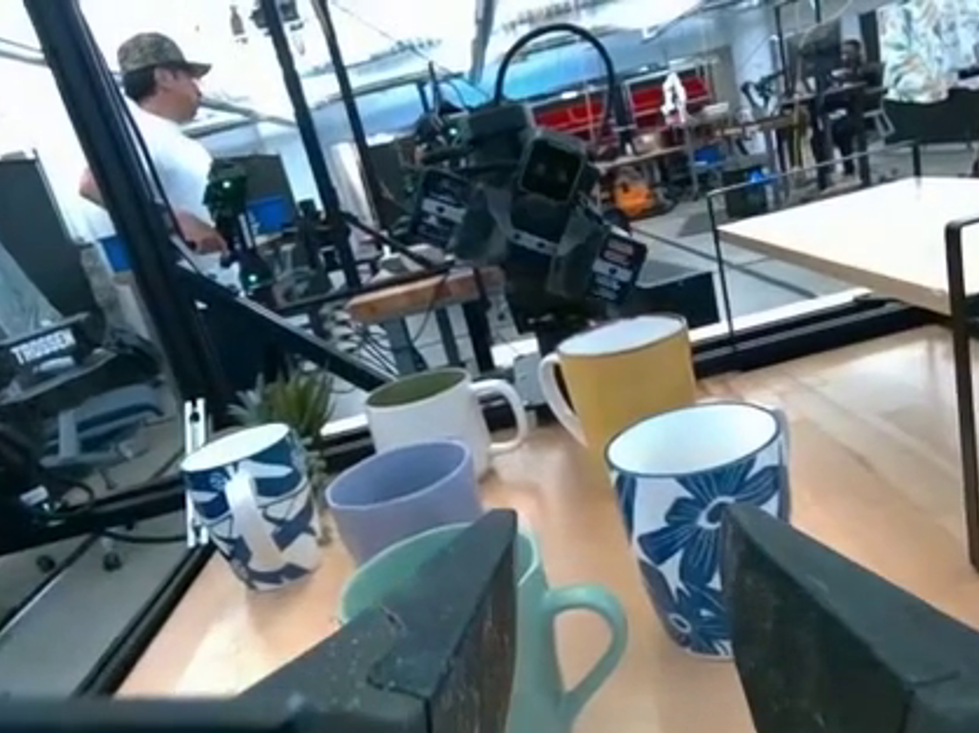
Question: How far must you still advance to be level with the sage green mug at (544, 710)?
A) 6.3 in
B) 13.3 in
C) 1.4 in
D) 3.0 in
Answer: A

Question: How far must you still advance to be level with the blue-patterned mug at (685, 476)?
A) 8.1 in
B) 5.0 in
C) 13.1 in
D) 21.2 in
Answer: A

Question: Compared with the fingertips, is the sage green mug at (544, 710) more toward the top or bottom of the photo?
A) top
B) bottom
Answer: B

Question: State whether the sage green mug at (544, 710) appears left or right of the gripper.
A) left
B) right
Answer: A

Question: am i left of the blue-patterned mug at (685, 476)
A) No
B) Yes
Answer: B

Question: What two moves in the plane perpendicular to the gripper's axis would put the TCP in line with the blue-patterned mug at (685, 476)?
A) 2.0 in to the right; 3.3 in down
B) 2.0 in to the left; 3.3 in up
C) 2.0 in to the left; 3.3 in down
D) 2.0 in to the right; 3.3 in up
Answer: A

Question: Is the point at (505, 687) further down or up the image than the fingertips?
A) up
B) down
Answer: B

